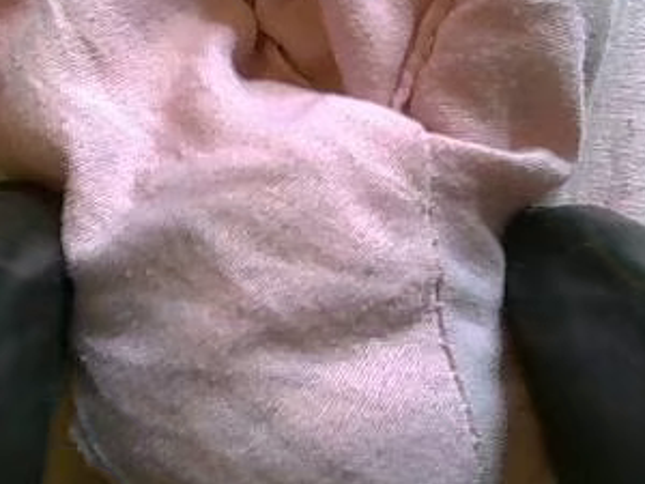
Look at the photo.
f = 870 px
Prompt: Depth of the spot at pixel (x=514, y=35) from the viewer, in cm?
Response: It's roughly 8.9 centimetres from the lens.

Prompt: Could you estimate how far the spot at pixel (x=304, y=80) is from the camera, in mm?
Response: Depth: 103 millimetres.

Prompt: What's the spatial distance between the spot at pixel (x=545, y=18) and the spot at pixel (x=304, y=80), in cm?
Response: That's roughly 2.9 centimetres.

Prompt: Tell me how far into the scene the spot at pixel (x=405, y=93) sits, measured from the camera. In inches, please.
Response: About 3.7 inches from the camera.

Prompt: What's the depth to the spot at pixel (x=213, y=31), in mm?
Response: Somewhere near 100 millimetres.

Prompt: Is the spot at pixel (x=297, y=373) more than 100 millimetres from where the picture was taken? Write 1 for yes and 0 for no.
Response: 0

